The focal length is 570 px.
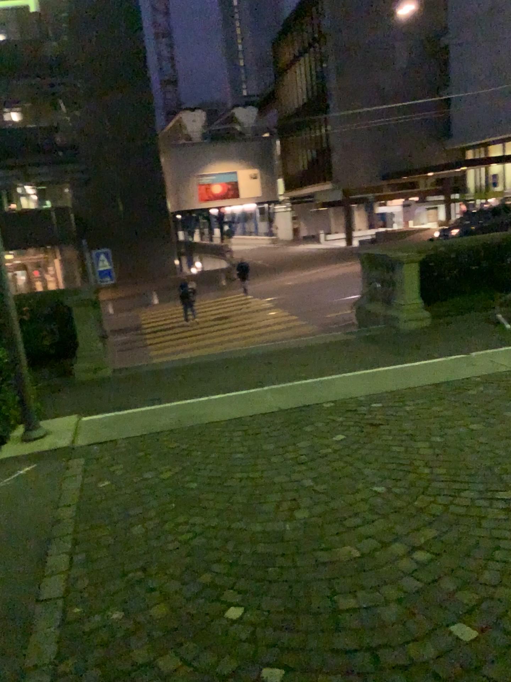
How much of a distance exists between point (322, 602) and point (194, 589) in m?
0.57

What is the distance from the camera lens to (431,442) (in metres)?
3.77

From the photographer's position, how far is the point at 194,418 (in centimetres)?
475

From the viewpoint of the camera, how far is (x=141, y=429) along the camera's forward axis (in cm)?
462

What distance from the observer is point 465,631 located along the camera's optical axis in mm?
2096

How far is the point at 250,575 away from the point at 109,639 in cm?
65

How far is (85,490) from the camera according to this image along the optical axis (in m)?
3.59

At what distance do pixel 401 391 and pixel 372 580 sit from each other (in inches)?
104

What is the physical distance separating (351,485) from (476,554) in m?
0.90

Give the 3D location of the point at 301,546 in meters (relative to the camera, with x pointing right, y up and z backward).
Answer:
(0.22, -1.03, -2.75)

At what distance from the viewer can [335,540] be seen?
9.07ft

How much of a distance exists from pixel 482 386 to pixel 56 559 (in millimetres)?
3520

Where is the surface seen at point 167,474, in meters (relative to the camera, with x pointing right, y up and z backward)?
(-0.57, -0.92, -3.72)

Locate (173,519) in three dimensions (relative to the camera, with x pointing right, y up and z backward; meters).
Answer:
(-0.45, -1.02, -3.12)

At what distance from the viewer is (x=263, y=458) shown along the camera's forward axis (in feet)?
12.6

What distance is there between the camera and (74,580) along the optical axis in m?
2.65

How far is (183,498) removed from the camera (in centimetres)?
336
